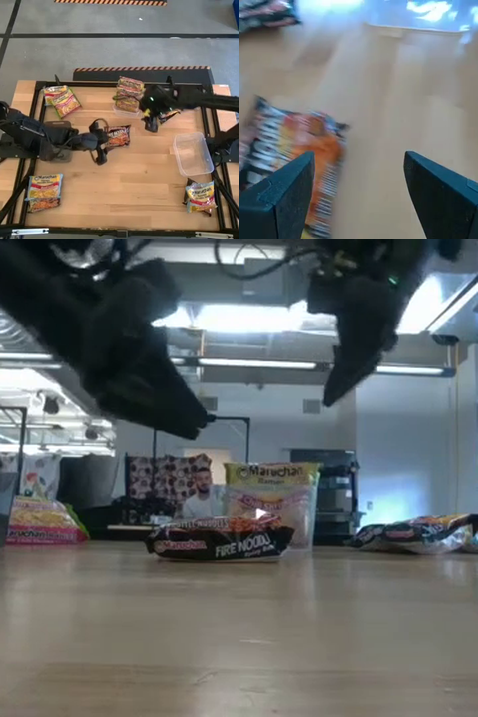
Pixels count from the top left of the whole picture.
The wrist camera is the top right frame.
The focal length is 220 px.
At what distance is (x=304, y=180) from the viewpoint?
0.271 feet

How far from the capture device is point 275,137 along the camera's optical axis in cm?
19.0

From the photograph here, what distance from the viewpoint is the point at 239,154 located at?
18.1cm

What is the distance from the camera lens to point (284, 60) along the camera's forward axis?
1.025ft

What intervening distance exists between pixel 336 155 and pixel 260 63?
0.201 metres

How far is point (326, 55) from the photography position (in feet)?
1.065

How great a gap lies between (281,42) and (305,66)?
73mm

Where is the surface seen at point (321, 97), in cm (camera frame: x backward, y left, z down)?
(-27.6, 4.8, -2.9)

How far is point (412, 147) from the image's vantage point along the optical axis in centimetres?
24.5

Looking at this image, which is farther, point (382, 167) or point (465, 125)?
point (465, 125)

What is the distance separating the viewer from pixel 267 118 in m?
0.200

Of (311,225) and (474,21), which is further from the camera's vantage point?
(474,21)

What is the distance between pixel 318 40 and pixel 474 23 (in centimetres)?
28.0

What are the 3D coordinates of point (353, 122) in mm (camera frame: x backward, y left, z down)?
(-258, 7, 4)

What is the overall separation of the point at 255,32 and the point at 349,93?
0.208 metres

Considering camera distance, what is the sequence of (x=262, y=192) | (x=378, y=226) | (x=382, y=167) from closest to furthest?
(x=262, y=192) → (x=378, y=226) → (x=382, y=167)

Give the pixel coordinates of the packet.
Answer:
(283, 159)

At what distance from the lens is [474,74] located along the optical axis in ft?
1.059
